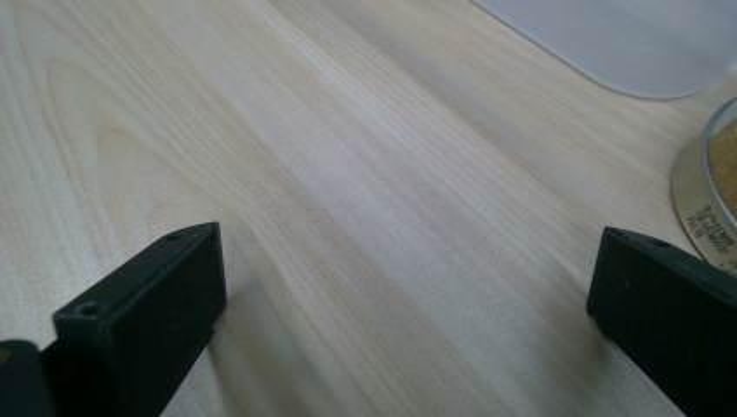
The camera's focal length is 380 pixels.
Question: What's farther from the viewpoint: the point at [531, 202] or the point at [543, 30]?
Answer: The point at [543, 30].

Question: is the camera less than 200 mm away from the point at [459, 25]
Reply YES or NO.
Answer: YES.

Question: Which one is less deep in the scene, the point at [209, 245] or the point at [19, 73]?
Answer: The point at [209, 245].

Question: Work out how far the point at [491, 32] is from the camera's viewpoint. (Unit: millimeters) A rough figure will do.
Answer: 143 mm.

Question: How far off is the point at [371, 120] from the point at [209, 245] (millimeters)? A rough figure will do.
Answer: 68 mm.

Question: distance the point at [531, 202] and the point at [491, 32]
(Unit: millimeters) A rough figure will do.
Answer: 73 mm.

Question: Give the depth of the point at [371, 120] relative to the camera. (Unit: millimeters) A rough figure will do.
Answer: 124 mm.

